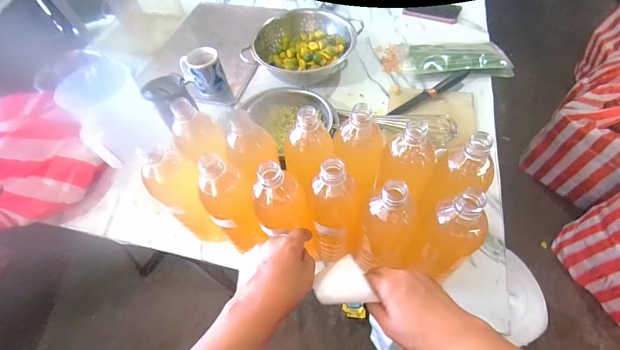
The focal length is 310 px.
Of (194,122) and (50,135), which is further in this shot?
(50,135)

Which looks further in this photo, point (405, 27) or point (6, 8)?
point (6, 8)

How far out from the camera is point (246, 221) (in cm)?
49.1

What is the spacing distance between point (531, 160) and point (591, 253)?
0.456 meters

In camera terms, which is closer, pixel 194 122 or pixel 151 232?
pixel 194 122

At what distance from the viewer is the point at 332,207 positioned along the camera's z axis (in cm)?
40.8

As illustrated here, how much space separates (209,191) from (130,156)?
33.5 cm

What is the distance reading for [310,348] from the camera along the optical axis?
44.03 inches

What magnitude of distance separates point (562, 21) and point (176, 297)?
260.6 centimetres

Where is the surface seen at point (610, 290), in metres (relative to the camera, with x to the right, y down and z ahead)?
(1.004, 0.385, 1.017)

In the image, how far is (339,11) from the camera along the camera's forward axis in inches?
40.50

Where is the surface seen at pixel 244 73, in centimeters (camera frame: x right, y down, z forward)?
(-19.0, -29.7, 90.9)

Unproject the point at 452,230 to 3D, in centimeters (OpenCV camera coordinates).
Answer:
(16.9, 6.5, 36.3)

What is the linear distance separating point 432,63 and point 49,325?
174.7 centimetres

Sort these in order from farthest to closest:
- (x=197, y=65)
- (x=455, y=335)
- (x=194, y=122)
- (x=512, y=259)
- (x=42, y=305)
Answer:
(x=42, y=305)
(x=512, y=259)
(x=197, y=65)
(x=194, y=122)
(x=455, y=335)

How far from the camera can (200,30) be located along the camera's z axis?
1039 mm

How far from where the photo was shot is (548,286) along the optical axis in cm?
125.3

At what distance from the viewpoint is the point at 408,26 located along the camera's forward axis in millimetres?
955

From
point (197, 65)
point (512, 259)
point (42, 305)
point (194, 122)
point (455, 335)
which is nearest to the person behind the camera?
point (455, 335)

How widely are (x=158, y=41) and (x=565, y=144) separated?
60.67 inches

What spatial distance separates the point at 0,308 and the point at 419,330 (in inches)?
65.07

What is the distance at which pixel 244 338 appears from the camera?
317mm

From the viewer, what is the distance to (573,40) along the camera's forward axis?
178.6cm
